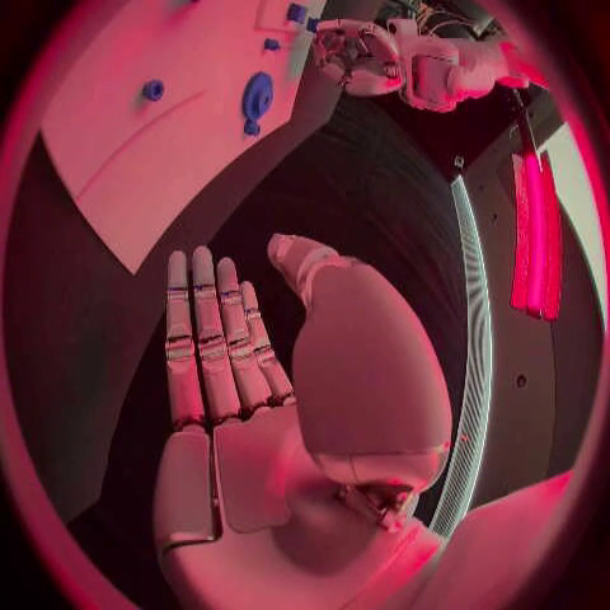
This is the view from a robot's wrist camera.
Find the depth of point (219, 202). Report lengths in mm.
Roughly 272 millimeters.
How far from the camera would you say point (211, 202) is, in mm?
It's 248 millimeters away.
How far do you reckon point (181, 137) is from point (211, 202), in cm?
Straight line: 13.3 centimeters.
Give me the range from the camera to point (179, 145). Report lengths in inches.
That's 4.8 inches.
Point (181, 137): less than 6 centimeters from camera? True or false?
False.
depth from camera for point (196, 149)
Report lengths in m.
0.149 meters or so.
